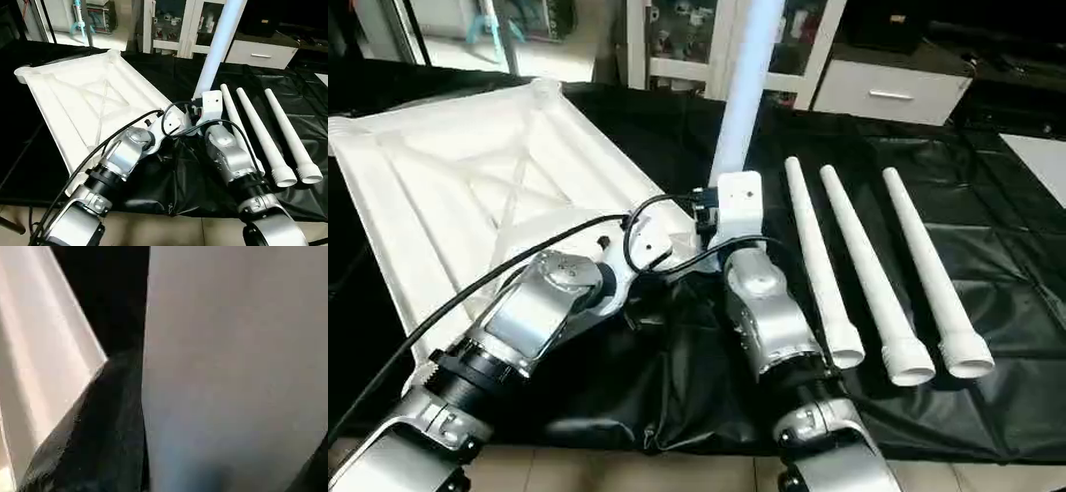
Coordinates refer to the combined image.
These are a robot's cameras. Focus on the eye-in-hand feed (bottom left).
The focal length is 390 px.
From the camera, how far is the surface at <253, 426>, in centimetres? 6.6
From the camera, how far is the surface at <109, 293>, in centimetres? 27.0
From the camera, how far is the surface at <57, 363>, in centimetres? 19.0
